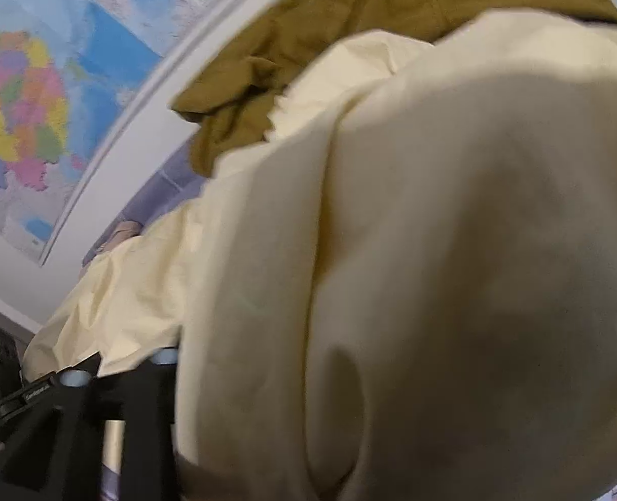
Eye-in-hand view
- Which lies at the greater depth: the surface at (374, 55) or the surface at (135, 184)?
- The surface at (135, 184).
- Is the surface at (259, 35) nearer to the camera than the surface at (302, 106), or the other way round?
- The surface at (302, 106).
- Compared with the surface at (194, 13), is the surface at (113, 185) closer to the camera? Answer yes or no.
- No.
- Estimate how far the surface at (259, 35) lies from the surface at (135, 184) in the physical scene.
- 0.352 m.
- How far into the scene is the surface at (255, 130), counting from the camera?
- 0.275 m.
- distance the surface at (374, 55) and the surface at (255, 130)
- 0.151 m.
